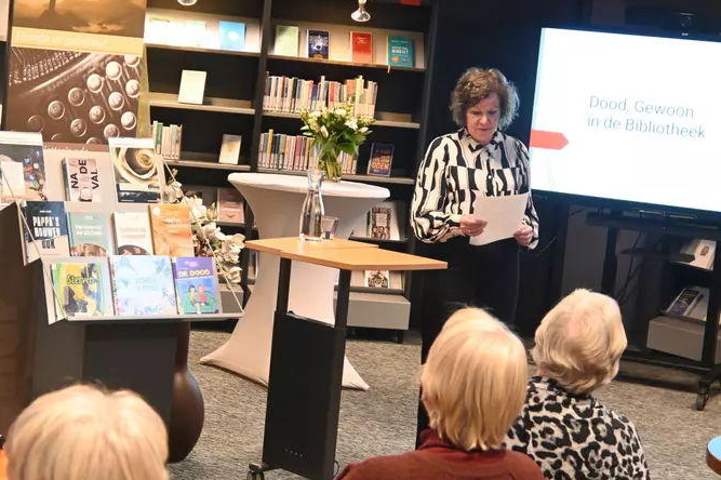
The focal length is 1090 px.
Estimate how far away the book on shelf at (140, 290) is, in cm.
379.5
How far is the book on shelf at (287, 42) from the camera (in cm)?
725.4
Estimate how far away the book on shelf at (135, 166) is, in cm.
394.1
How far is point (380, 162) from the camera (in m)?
7.473
